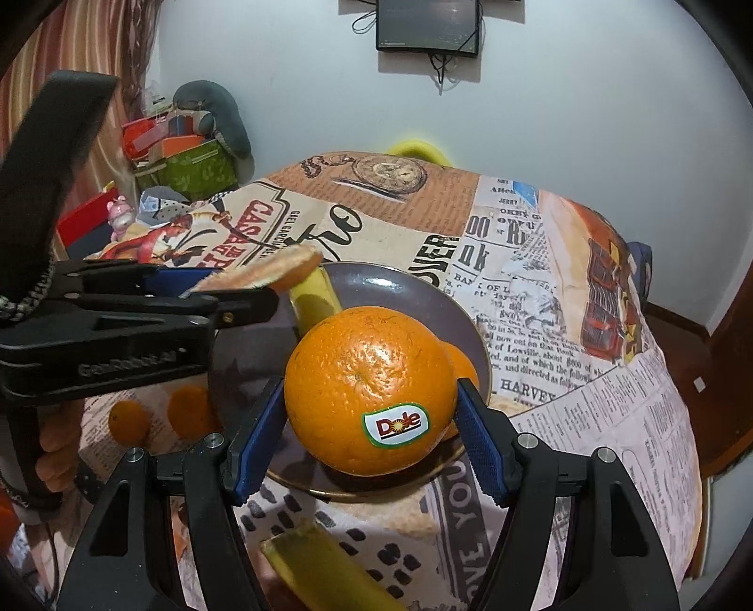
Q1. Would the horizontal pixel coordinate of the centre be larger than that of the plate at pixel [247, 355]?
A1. yes

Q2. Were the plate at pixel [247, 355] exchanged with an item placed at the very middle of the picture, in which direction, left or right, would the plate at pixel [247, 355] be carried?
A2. right

